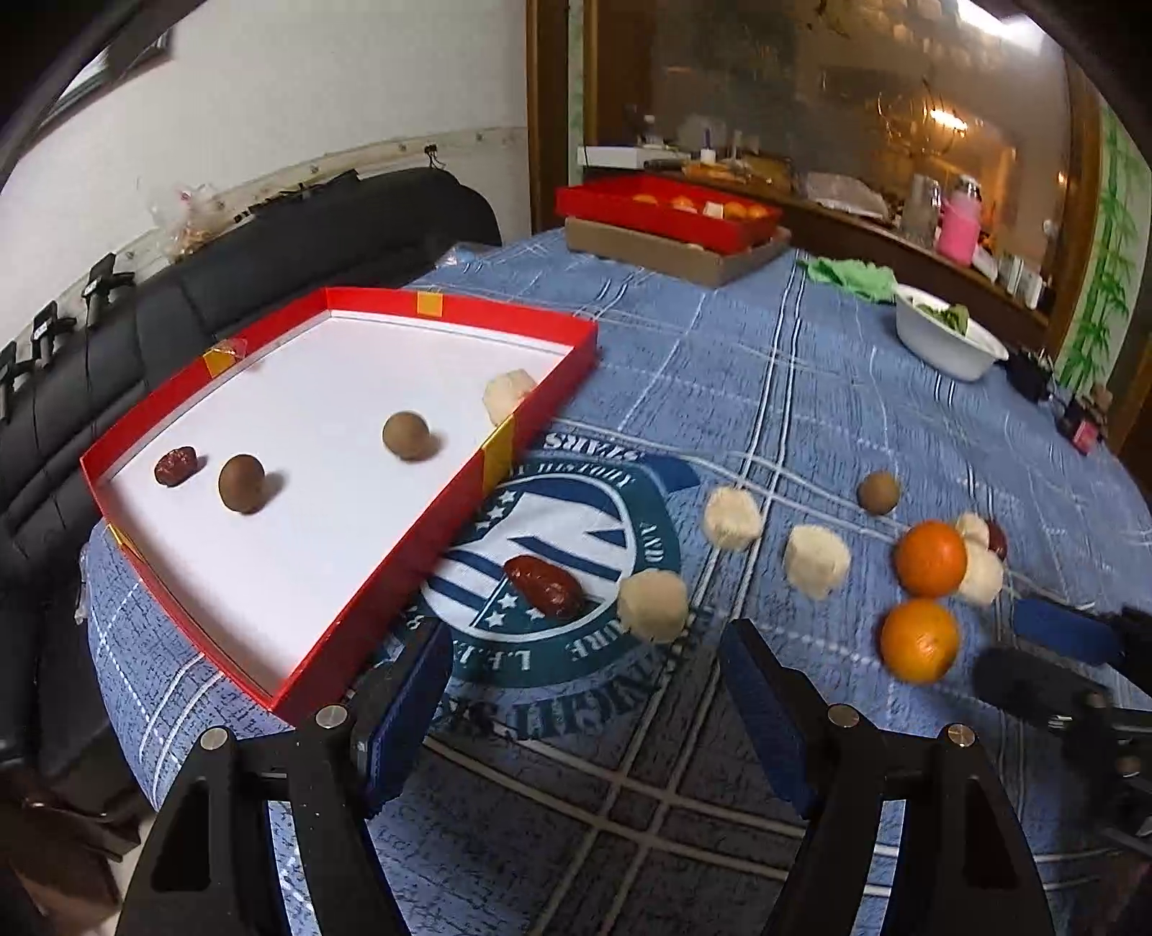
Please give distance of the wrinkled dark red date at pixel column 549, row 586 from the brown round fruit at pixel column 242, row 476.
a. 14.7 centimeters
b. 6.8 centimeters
a. 14.7 centimeters
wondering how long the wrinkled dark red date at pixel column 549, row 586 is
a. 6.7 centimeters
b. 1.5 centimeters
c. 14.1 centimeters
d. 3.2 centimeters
d. 3.2 centimeters
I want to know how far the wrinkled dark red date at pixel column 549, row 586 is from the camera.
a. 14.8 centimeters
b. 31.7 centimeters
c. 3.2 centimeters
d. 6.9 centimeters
a. 14.8 centimeters
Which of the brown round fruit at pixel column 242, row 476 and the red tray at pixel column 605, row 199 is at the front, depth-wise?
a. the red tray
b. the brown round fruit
b. the brown round fruit
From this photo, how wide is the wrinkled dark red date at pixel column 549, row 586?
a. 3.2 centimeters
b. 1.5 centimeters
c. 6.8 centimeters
b. 1.5 centimeters
